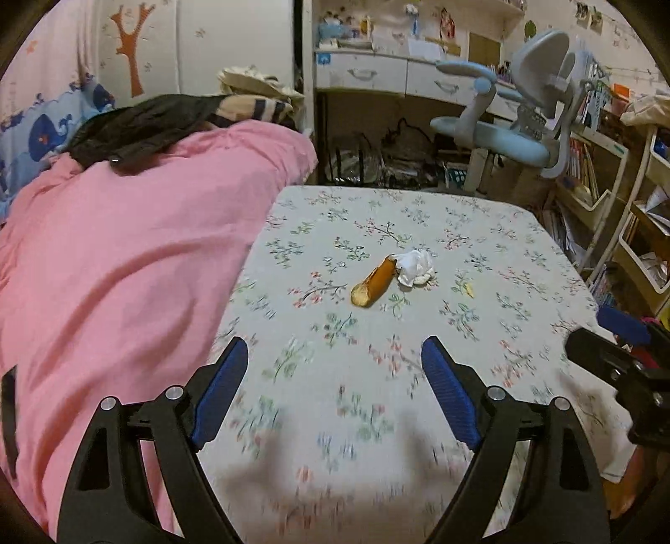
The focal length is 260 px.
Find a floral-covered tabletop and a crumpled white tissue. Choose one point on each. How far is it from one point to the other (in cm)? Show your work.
Floral-covered tabletop: pixel (482, 234), depth ≈ 34.8 cm
Crumpled white tissue: pixel (415, 268), depth ≈ 26.2 cm
Difference across the image ≈ 15.3 cm
Depth difference = 34.8 - 26.2 = 8.6 cm
Distance = √(difference across the image² + depth difference²) = √(15.3² + 8.6²) = 17.6 cm
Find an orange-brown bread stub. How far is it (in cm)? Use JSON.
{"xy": [373, 283], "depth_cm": 25.1}
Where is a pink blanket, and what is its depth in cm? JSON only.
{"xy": [117, 268], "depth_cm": 17.9}
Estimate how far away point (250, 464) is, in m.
0.13
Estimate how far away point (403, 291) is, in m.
0.26
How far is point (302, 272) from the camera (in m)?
0.28
